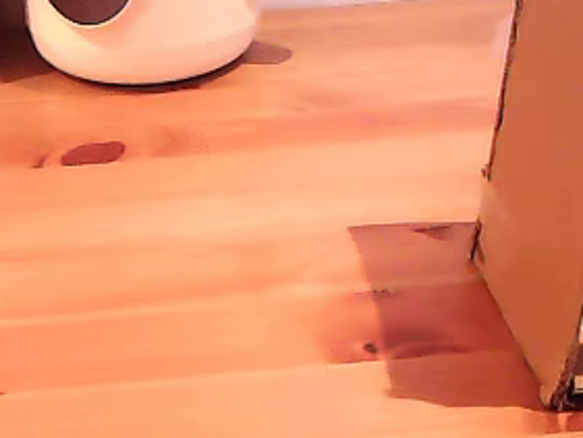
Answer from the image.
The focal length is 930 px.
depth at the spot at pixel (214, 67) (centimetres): 59.5
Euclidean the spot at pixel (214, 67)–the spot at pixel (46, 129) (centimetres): 12.1
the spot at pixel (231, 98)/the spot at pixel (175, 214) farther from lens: spot at pixel (231, 98)
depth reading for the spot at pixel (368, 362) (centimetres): 35.7
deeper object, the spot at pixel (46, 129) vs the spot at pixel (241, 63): spot at pixel (241, 63)
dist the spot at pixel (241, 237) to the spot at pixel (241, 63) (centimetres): 21.4
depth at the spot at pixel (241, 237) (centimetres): 43.1
